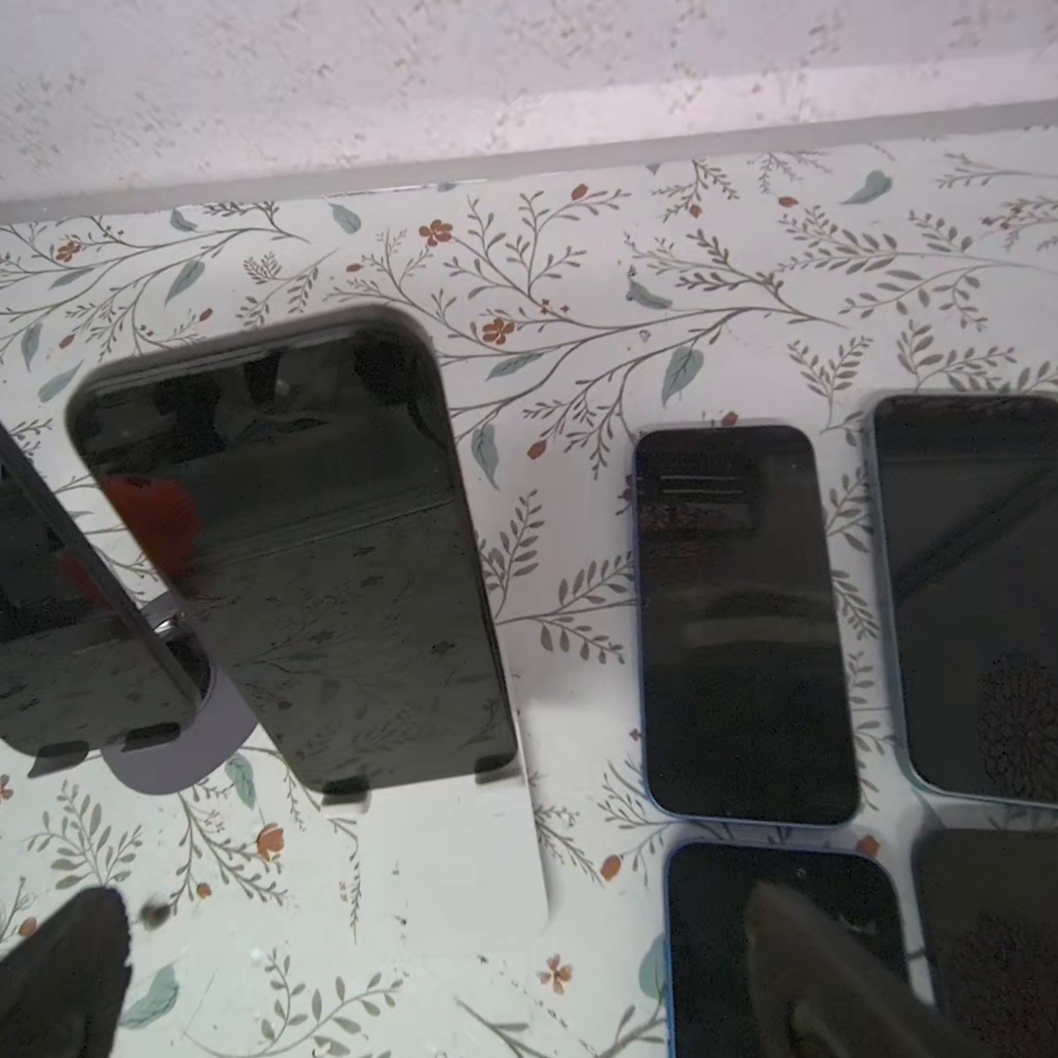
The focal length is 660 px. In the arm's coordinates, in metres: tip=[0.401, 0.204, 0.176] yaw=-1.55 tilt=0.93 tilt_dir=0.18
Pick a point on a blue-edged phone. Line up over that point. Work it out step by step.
Blue-edged phone: at (710, 1031)
Where the gripper would land: (527, 904)
Offset right in the image: about 0.055 m
Offset up in the image: about -0.033 m
Image right, in the arm's axes = (cos(yaw), sin(yaw)) = (cos(-1.55), sin(-1.55)) = (0.021, -1.000)
Image up, in the arm's axes = (-sin(yaw), cos(yaw)) = (1.000, 0.021)
Move = offset right * image right + offset up * image up = 0.055 * (0.021, -1.000) + (-0.033) * (1.000, 0.021) = (-0.032, -0.056) m
Target = tip + move = (0.401, 0.204) + (-0.032, -0.056) = (0.369, 0.148) m
Distance to move = sqrt((-0.032)^2 + (-0.056)^2) = 0.064 m
Lined up before the move (within 0.02 m)? 0.064 >= 0.02, so no
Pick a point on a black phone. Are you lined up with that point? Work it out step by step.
Black phone: at (749, 751)
Where the gripper would land: (527, 904)
Offset right in the image: about 0.082 m
Offset up in the image: about 0.045 m
Image right, in the arm's axes = (cos(yaw), sin(yaw)) = (cos(-1.55), sin(-1.55)) = (0.021, -1.000)
Image up, in the arm's axes = (-sin(yaw), cos(yaw)) = (1.000, 0.021)
Move = offset right * image right + offset up * image up = 0.082 * (0.021, -1.000) + 0.045 * (1.000, 0.021) = (0.047, -0.081) m
Target = tip + move = (0.401, 0.204) + (0.047, -0.081) = (0.448, 0.123) m
Distance to move = sqrt(0.047^2 + (-0.081)^2) = 0.094 m
Lined up (within 0.02 m)? 0.094 >= 0.02, so no
